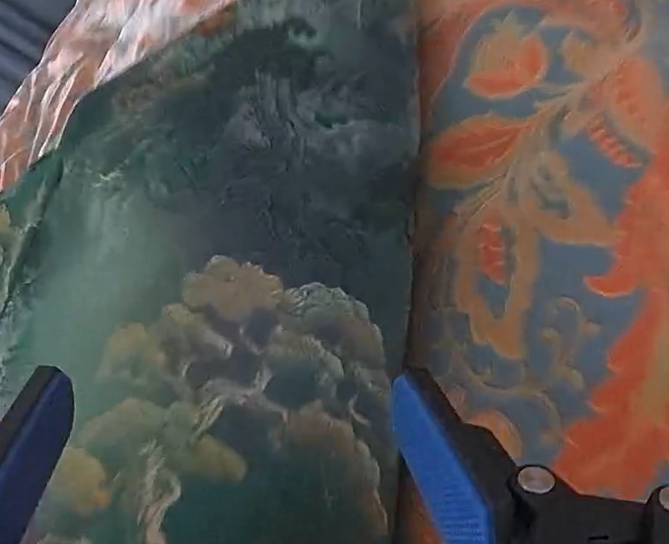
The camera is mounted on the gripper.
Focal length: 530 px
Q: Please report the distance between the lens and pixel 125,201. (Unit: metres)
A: about 0.204 metres
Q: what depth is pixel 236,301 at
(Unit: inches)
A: about 6.8 inches
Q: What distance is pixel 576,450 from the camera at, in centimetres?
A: about 13.5 centimetres
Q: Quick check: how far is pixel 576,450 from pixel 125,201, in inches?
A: about 7.5 inches
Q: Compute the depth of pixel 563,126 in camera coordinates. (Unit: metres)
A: about 0.176 metres
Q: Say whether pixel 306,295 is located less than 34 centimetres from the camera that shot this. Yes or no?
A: yes
